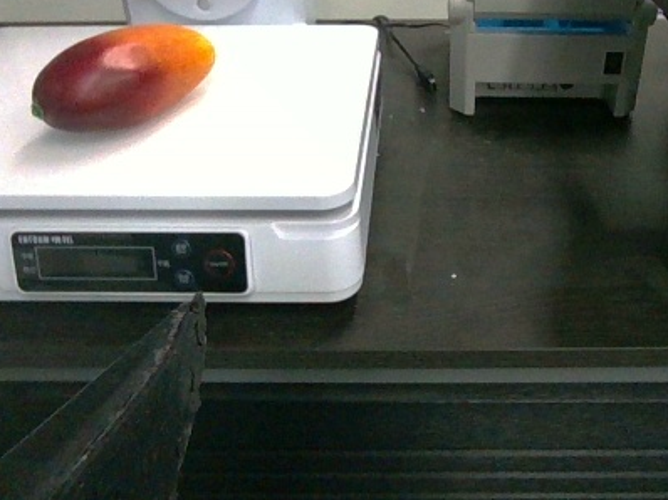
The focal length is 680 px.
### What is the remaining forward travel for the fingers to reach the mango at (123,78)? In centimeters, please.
29.6 centimeters

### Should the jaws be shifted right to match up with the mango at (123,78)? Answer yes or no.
no

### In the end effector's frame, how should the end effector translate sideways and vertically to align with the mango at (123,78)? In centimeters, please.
18.6 centimeters left, then 8.7 centimeters down

